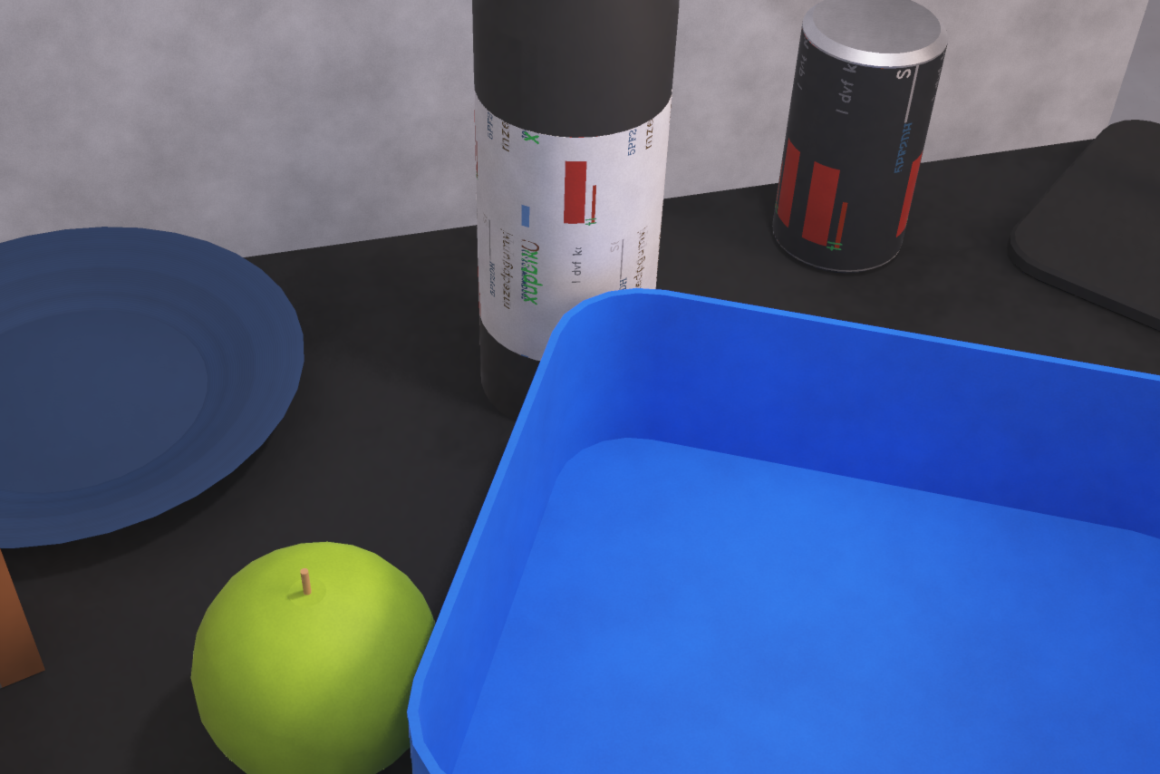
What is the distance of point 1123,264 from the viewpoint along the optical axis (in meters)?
0.70

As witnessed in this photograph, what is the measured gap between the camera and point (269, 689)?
439 millimetres

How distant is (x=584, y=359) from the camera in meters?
0.57

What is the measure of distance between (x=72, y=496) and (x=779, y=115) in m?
0.61

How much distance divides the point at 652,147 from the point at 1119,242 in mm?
303

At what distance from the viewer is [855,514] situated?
0.58 metres

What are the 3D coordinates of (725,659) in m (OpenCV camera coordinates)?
(0.054, 0.101, 0.529)

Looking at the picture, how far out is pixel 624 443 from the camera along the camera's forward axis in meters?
0.61

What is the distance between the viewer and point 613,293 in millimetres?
559

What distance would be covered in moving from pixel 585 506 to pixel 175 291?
0.751ft

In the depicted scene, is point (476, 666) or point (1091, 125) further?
point (1091, 125)

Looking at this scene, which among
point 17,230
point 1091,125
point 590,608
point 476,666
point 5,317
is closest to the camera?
point 476,666

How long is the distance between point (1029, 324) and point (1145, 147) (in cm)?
17.2

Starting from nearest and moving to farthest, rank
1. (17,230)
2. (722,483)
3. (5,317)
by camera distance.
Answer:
(722,483) < (5,317) < (17,230)

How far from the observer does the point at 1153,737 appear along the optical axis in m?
0.51

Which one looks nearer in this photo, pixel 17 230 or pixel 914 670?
pixel 914 670

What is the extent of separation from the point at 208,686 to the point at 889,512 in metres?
0.28

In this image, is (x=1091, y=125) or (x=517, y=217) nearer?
(x=517, y=217)

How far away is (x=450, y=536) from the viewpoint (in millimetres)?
573

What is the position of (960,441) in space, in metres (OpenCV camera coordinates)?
(0.153, 0.022, 0.573)

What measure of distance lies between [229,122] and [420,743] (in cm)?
59.0

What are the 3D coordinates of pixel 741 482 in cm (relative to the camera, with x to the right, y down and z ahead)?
(6.8, 4.0, 59.6)

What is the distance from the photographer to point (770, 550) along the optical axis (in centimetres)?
56.9
